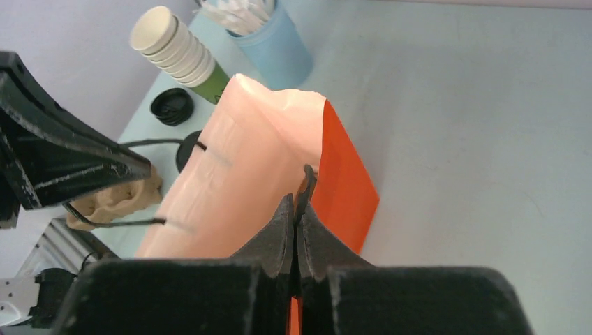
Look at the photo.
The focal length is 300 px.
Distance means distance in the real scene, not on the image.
The spot at pixel (278, 33) to the spot at pixel (288, 218), how far?
=> 0.456 meters
The spot at pixel (143, 202) to the spot at pixel (263, 213), how far?
=> 0.359 meters
The spot at pixel (191, 105) to the spot at pixel (160, 24), how far?
=> 0.219 meters
